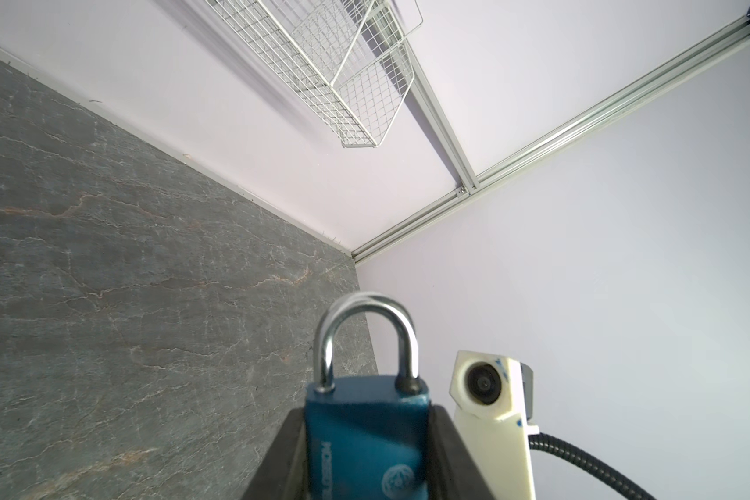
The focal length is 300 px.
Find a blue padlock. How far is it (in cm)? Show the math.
Pixel: (365, 414)
Edge pixels: (305, 404), (428, 404)
Size in pixels = 428 - 305 = 123 px
Actual size ~ 3.6 cm
Distance from the camera = focal length * actual size / size in pixels = 300 * 3.6 / 123 = 8.8 cm
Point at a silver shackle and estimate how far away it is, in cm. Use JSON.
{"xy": [362, 301], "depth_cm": 8.7}
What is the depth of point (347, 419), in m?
0.08
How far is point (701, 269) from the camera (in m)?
0.53
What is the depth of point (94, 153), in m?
0.39
